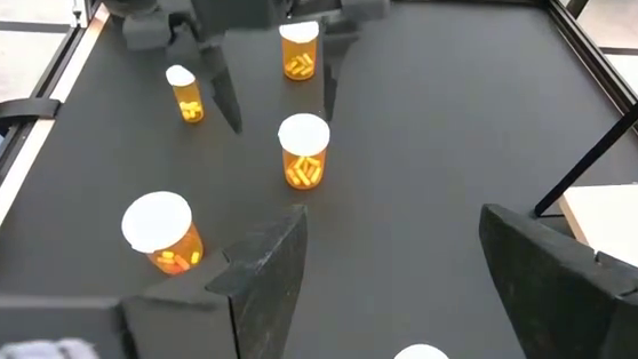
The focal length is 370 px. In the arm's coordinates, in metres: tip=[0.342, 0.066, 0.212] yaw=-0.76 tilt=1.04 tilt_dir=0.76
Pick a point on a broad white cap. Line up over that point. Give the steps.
Broad white cap: at (303, 134)
Going straight down, the gripper lands: below the image
Error right in the image: about -0.045 m
Error up in the image: about 0.169 m
Image right, in the arm's axes = (cos(yaw), sin(yaw)) = (cos(-0.76), sin(-0.76)) = (0.725, -0.689)
Image up, in the arm's axes = (-sin(yaw), cos(yaw)) = (0.689, 0.725)
Move = error right * image right + error up * image up = -0.045 * (0.725, -0.689) + 0.169 * (0.689, 0.725) = (0.084, 0.154) m
Target = tip + move = (0.342, 0.066) + (0.084, 0.154) = (0.426, 0.220) m
Length of the move = sqrt(0.084^2 + 0.154^2) = 0.175 m
Lined up already (within 0.02 m)? 0.175 >= 0.02, so no
